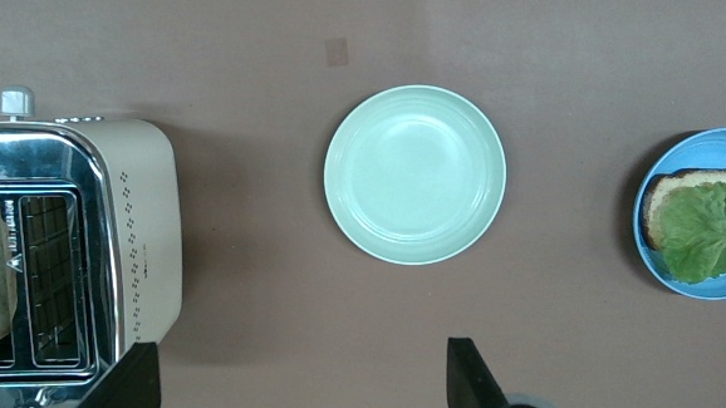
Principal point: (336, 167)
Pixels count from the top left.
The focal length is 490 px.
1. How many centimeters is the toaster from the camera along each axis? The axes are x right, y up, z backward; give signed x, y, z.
[-19.2, -1.4, -36.7]
